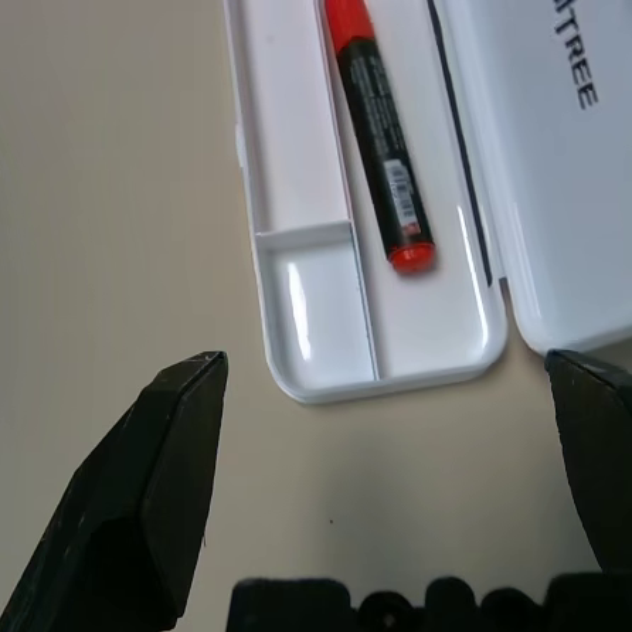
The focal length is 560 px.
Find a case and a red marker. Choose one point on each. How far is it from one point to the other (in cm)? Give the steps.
Case: at (624, 211), depth ≈ 15.0 cm
Red marker: at (410, 247), depth ≈ 19.7 cm
Offset across the image ≈ 5.2 cm
Depth offset = 19.7 - 15.0 = 4.7 cm
Total distance = √(offset across the image² + depth offset²) = √(5.2² + 4.7²) = 7.0 cm
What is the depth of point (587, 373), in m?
0.106
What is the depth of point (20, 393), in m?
0.213
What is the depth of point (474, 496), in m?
0.198
